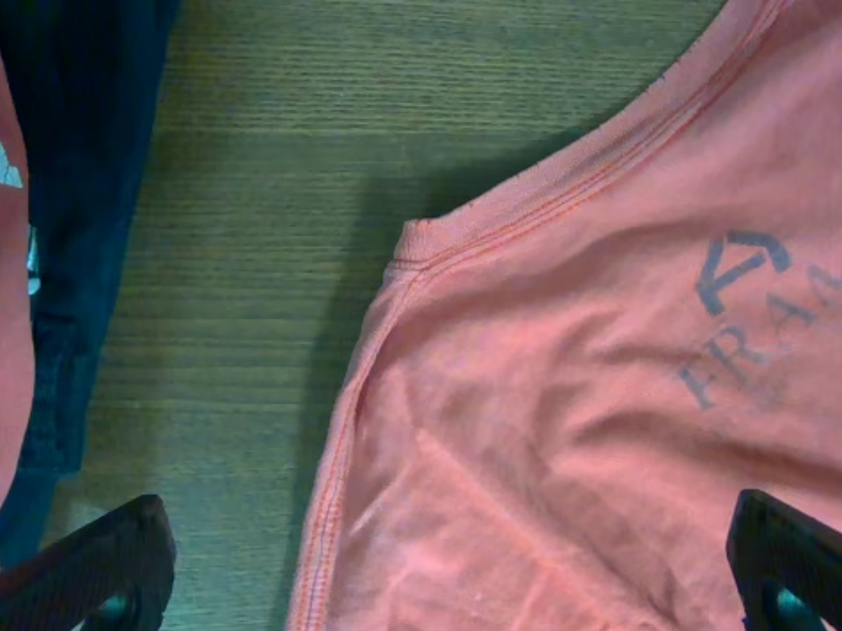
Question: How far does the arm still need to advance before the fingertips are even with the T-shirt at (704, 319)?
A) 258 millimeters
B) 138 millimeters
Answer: B

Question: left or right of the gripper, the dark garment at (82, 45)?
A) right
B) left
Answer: B

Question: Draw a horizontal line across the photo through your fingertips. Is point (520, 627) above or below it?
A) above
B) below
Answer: B

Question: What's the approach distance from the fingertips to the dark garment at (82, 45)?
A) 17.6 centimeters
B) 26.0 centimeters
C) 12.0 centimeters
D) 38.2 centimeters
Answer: C

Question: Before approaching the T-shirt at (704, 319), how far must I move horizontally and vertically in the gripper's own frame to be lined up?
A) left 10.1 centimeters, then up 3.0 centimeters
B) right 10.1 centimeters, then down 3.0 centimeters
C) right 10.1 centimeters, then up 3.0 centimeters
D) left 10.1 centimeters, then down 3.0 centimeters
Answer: B

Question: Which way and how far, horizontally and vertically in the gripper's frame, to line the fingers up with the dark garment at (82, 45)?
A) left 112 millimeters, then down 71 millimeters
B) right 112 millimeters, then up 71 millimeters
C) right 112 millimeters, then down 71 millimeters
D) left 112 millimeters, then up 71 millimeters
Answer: D

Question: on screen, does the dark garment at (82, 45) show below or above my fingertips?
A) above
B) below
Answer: A

